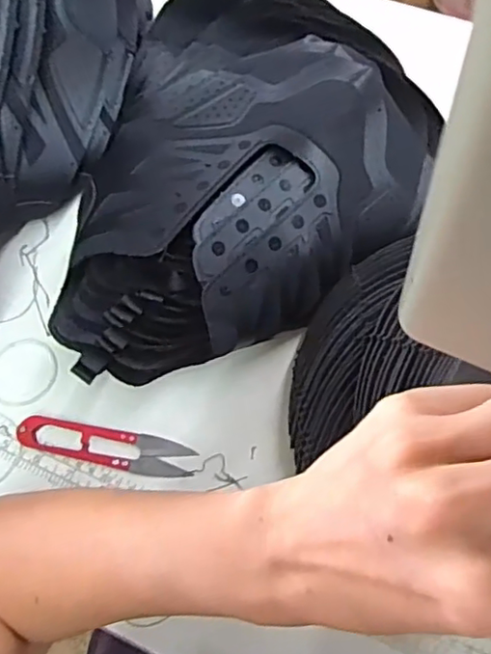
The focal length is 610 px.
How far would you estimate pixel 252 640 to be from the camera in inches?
14.64

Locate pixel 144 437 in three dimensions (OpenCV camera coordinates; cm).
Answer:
(-6.8, 7.6, 42.0)

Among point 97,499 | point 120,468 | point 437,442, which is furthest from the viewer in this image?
point 120,468

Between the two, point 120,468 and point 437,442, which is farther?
point 120,468

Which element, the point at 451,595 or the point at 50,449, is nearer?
the point at 451,595

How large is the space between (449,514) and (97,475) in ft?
1.012

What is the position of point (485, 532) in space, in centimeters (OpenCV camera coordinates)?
(6.0, 5.2, 14.9)

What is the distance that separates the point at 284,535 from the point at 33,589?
0.141 m

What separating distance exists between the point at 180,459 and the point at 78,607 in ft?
0.486

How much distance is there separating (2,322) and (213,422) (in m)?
0.178

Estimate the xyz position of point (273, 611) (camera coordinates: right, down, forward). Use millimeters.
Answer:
(10, 99, 210)

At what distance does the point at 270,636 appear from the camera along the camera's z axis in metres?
0.373

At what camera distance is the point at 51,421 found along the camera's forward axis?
1.399 ft

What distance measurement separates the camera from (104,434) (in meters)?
0.422

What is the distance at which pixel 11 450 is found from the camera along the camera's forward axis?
43.0 centimetres

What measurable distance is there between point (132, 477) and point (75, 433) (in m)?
0.050

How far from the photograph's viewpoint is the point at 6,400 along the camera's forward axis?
0.440 m

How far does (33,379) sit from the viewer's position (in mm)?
449

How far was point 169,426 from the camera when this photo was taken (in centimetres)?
42.2

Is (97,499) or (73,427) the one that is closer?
(97,499)

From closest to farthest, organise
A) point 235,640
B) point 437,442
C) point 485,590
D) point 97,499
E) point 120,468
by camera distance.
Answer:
point 485,590 → point 437,442 → point 97,499 → point 235,640 → point 120,468

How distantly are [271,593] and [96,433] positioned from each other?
0.793 ft

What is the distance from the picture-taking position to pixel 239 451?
41.0 cm
